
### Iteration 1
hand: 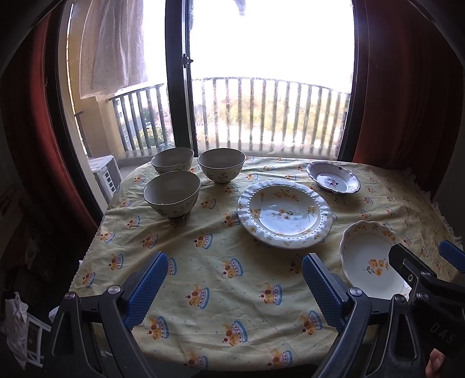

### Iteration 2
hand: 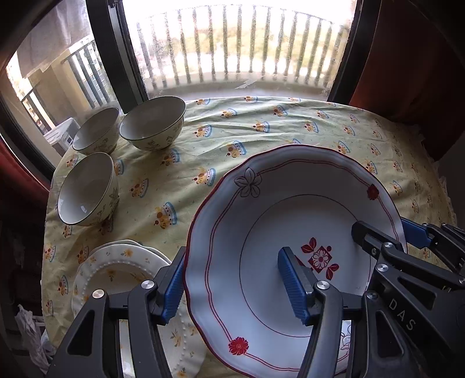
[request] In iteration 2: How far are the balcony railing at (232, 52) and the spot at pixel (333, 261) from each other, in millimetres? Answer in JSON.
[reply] {"estimate_mm": 614}
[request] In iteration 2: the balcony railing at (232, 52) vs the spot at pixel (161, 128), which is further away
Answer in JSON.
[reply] {"estimate": "balcony railing at (232, 52)"}
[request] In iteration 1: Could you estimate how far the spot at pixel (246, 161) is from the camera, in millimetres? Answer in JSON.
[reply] {"estimate_mm": 579}
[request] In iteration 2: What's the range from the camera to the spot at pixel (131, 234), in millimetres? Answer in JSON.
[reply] {"estimate_mm": 232}
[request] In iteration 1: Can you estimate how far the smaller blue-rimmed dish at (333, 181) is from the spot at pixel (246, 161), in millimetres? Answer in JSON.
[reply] {"estimate_mm": 288}
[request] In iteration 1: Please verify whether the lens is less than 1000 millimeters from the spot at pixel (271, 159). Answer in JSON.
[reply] {"estimate": true}
